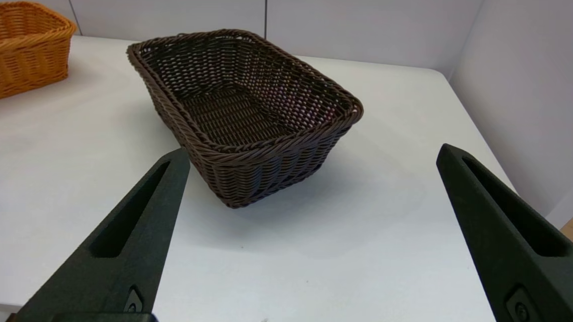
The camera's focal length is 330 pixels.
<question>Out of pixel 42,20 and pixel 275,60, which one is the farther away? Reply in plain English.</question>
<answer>Pixel 42,20 lies farther out.</answer>
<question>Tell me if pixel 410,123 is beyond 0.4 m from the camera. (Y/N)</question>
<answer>Y.</answer>
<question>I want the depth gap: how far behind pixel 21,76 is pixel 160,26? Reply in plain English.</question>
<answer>Depth difference is 0.204 m.</answer>
